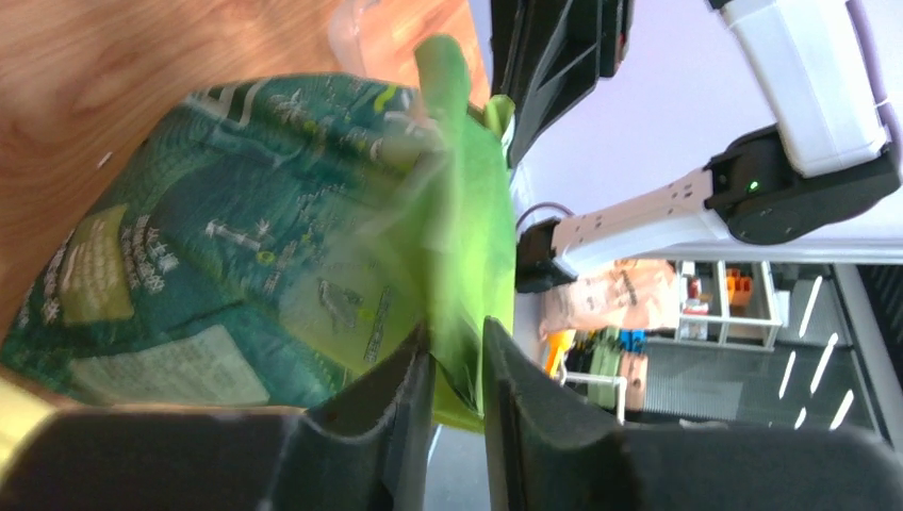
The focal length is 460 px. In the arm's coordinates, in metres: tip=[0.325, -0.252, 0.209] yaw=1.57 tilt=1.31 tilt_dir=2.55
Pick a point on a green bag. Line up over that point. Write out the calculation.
Green bag: at (296, 229)
Going straight down, the gripper lands at: (101, 295)
Offset right in the image ~ -0.003 m
Offset up in the image ~ 0.030 m
Image right, in the arm's axes = (cos(yaw), sin(yaw)) = (cos(1.57), sin(1.57)) = (0.001, 1.000)
Image up, in the arm's axes = (-sin(yaw), cos(yaw)) = (-1.000, 0.001)
Move = offset right * image right + offset up * image up = -0.003 * (0.001, 1.000) + 0.030 * (-1.000, 0.001) = (-0.030, -0.003) m
Goal = tip + move = (0.325, -0.252) + (-0.030, -0.003) = (0.295, -0.255) m
Length of the move = sqrt((-0.030)**2 + (-0.003)**2) = 0.030 m
Already lined up (within 0.02 m)? 0.030 >= 0.02, so no
